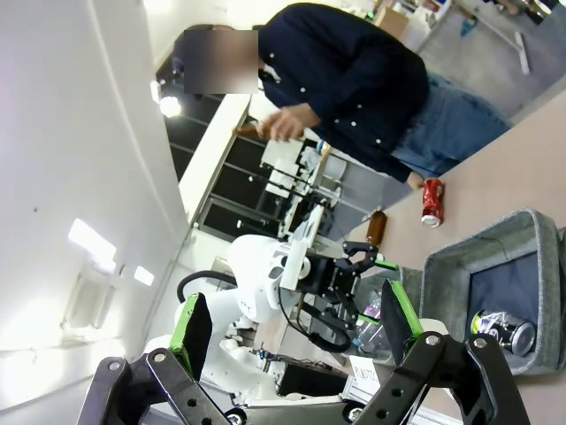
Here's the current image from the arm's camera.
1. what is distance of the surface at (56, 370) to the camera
about 82.8in
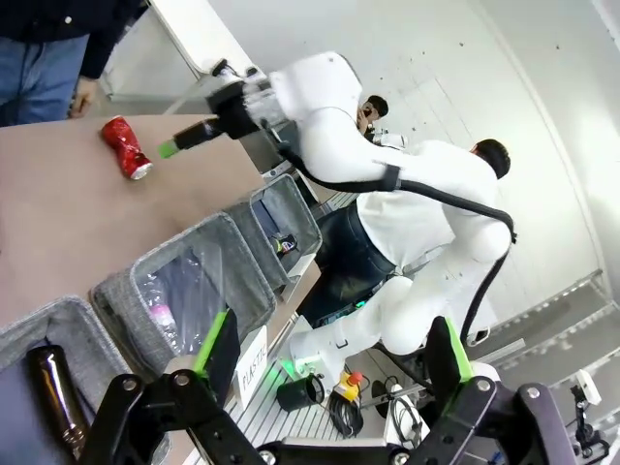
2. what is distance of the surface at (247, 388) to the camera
about 21.9in
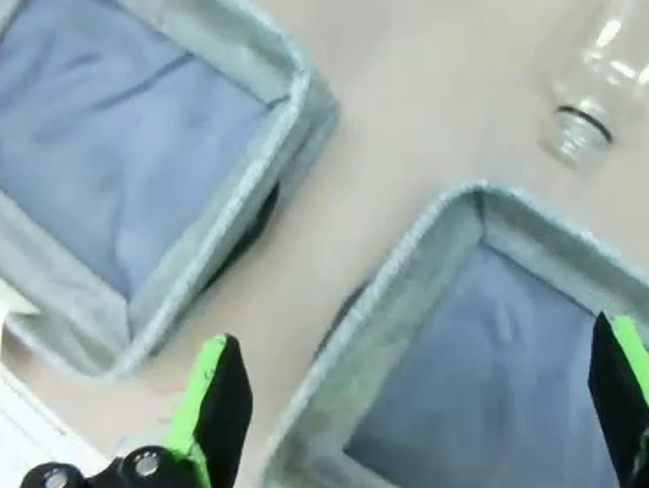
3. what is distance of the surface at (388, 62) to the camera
about 16.3in
